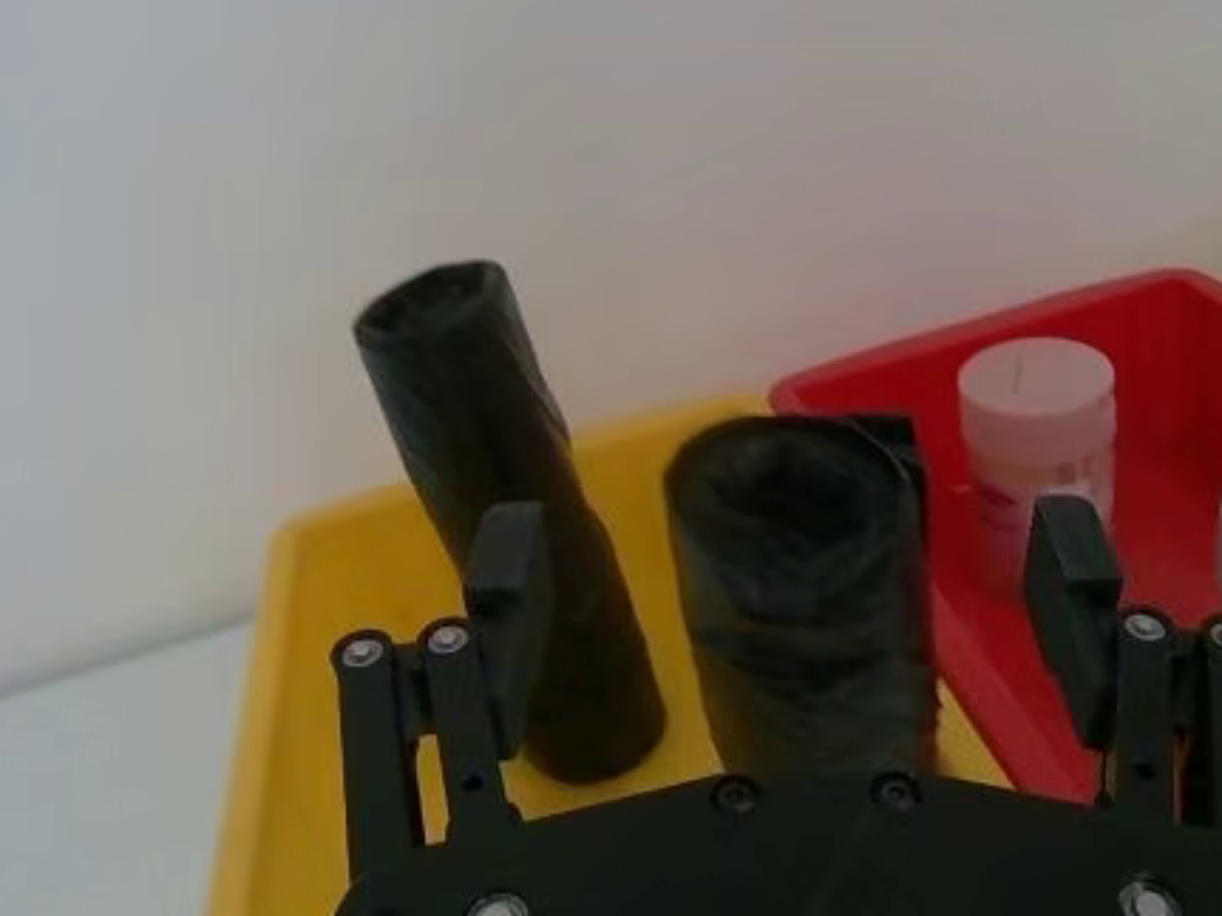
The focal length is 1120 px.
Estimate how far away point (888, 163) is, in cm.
46.8
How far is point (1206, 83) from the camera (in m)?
0.509
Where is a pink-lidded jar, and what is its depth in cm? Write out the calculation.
Location: (1041, 423)
Edges: (969, 468), (1111, 459)
Size in the image = sqrt((1111 - 969)^2 + (468 - 459)^2) = 142 px
Actual size ≈ 4.8 cm
Distance from the camera = focal length * actual size / size in the image = 1120 * 4.8 / 142 = 37.9 cm
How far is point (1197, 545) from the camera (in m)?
0.428
